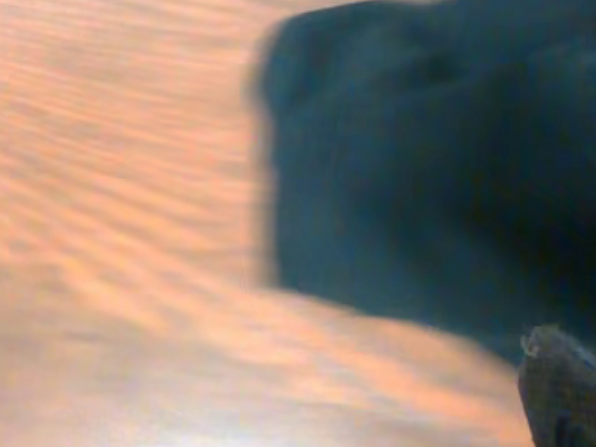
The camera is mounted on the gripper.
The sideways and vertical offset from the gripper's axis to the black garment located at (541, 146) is 5.7 inches right and 1.6 inches down.
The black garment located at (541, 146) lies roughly 9.3 inches from the fingertips.
